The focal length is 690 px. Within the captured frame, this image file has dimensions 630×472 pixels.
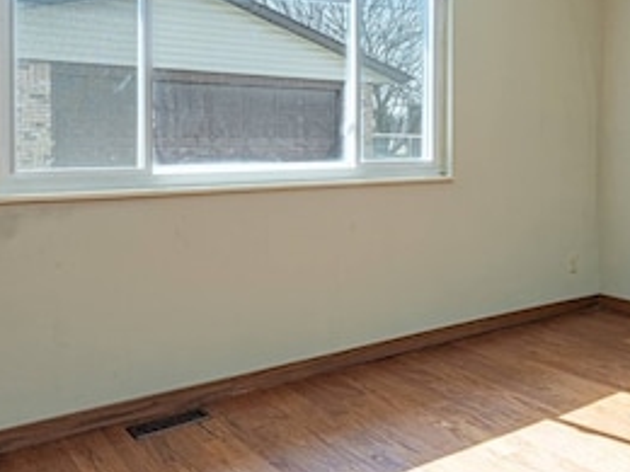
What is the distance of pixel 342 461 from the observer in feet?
8.35

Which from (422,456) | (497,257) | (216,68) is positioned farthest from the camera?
(497,257)

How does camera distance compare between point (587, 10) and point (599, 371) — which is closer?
point (599, 371)

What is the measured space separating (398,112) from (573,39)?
1.34m

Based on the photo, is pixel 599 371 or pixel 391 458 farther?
pixel 599 371

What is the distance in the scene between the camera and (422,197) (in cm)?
359

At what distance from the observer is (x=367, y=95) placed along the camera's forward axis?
3.44m

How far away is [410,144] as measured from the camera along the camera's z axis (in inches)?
143

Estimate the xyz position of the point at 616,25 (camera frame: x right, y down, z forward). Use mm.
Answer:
(1891, -1325, 3965)

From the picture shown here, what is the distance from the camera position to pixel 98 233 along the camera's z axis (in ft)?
9.40

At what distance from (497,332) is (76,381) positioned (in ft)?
6.92

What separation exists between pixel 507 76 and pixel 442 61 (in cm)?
45

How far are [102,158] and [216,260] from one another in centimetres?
60

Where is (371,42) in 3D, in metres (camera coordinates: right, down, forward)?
(0.29, -0.97, 3.42)

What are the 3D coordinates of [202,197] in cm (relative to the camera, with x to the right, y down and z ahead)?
(-43, -17, 303)

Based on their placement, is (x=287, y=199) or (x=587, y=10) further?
(x=587, y=10)

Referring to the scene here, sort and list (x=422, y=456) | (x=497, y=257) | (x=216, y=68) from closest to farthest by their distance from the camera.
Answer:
1. (x=422, y=456)
2. (x=216, y=68)
3. (x=497, y=257)

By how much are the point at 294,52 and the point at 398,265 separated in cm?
118

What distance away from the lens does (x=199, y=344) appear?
311cm

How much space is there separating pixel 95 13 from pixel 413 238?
1759mm

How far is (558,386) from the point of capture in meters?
3.05

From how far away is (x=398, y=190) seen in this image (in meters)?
3.51

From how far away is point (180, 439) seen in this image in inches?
111
